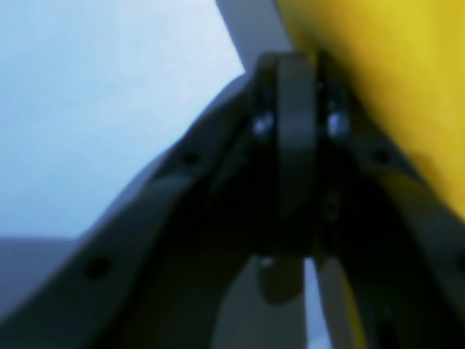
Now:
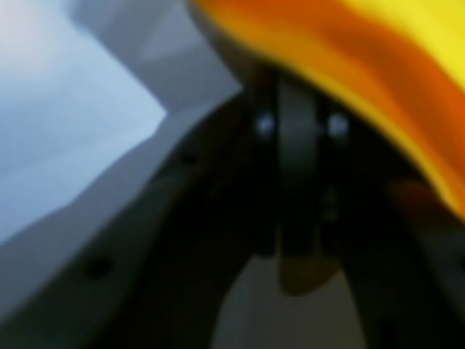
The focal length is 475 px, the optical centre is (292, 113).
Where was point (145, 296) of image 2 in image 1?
on the gripper
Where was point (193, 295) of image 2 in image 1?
on the gripper
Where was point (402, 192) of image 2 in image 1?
on the gripper
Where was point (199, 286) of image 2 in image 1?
on the gripper
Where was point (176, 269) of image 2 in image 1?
on the gripper
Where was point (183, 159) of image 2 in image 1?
on the gripper
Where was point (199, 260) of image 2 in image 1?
on the gripper
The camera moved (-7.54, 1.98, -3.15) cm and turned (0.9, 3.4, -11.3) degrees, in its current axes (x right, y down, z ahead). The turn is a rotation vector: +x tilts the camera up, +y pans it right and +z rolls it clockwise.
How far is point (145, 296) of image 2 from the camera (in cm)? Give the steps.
In image 1: it moves with the camera, so can't triangulate
Depth ≈ 6.0 cm
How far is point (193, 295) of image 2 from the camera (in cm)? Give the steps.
In image 1: it moves with the camera, so can't triangulate
Depth ≈ 7.7 cm
